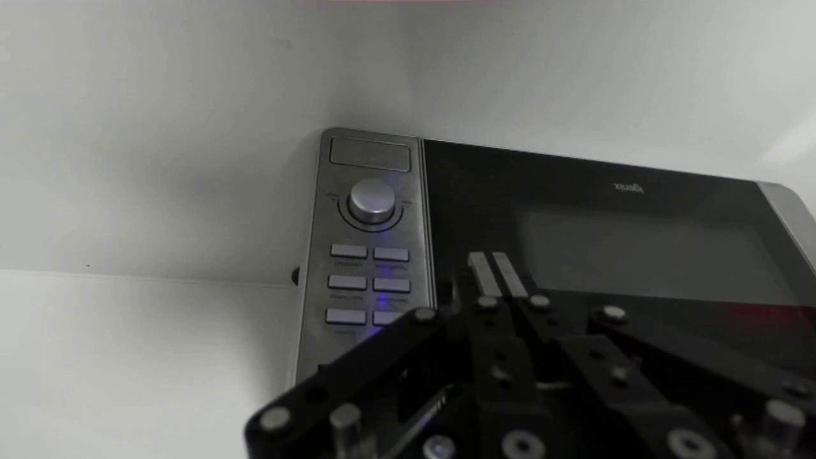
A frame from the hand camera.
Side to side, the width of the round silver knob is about 3.2 cm.
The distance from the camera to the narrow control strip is 25.8 cm.
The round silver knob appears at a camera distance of 28.5 cm.
